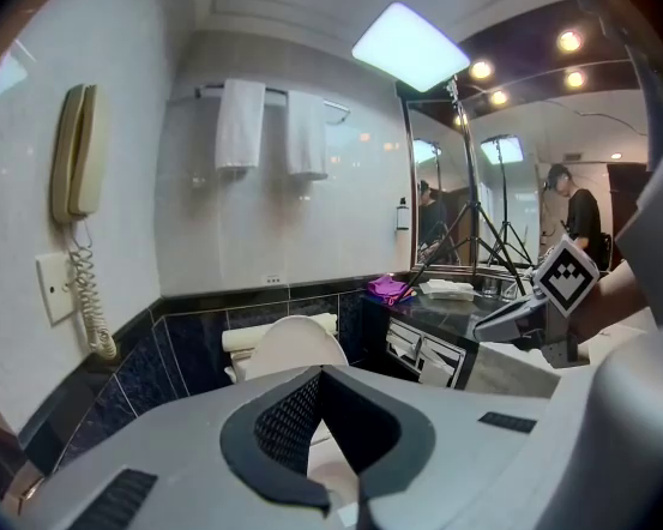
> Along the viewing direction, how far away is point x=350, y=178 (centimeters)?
approximately 75.8 cm
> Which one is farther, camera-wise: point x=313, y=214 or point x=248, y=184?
point x=313, y=214
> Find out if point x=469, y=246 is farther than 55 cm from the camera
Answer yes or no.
yes
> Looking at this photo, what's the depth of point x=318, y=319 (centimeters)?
approximately 68.5 cm
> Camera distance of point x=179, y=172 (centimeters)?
approximately 45.0 cm
